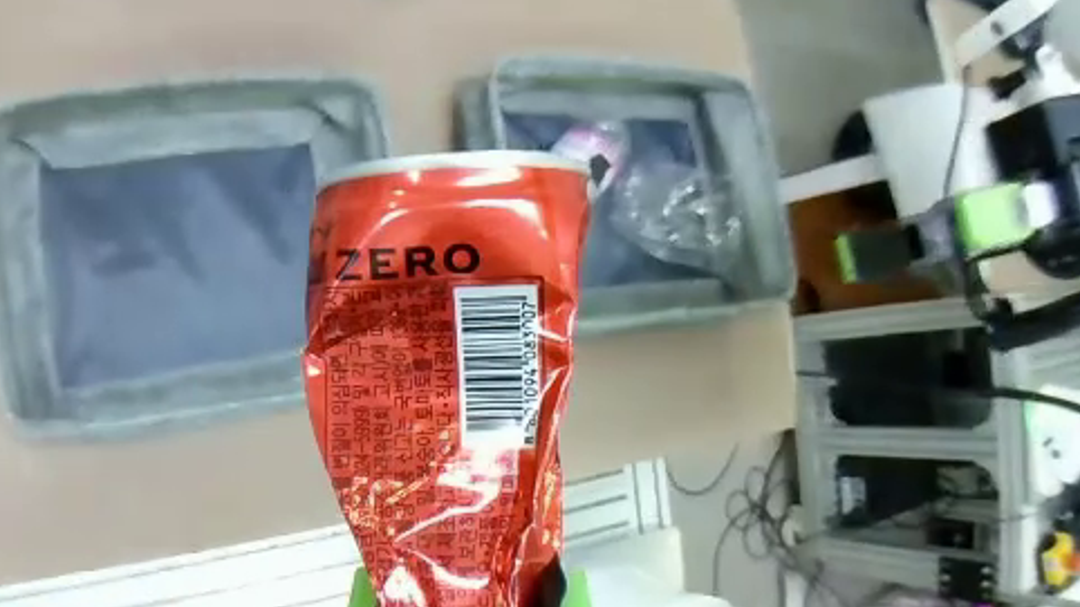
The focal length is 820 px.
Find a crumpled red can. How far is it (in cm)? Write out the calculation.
Pixel: (440, 480)
Edge pixels: (335, 494), (562, 504)
Span in the image = sqrt((562 - 335)^2 + (504 - 494)^2) = 227 px
Real span ≈ 3.8 cm
Distance = focal length * real span / span in the image = 820 * 3.8 / 227 = 13.7 cm
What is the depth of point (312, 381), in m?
0.136
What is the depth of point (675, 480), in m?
1.851
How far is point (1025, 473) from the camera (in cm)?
127.0
